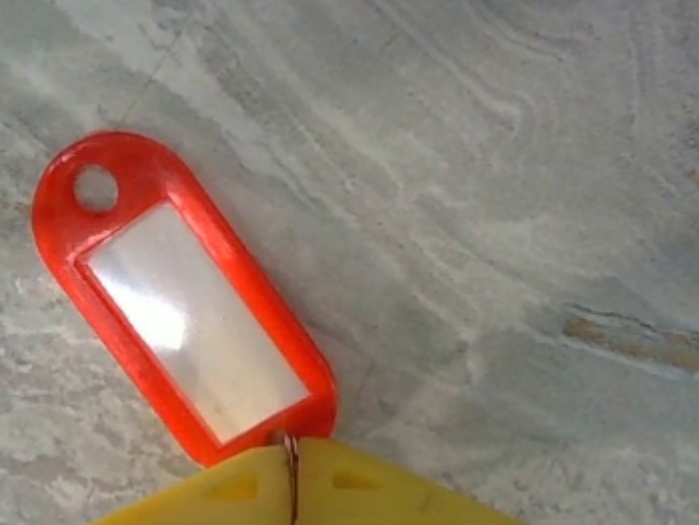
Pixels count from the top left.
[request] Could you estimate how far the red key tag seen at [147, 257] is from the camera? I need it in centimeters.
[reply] ~9.7 cm
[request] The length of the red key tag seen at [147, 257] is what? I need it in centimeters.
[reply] ~4.4 cm
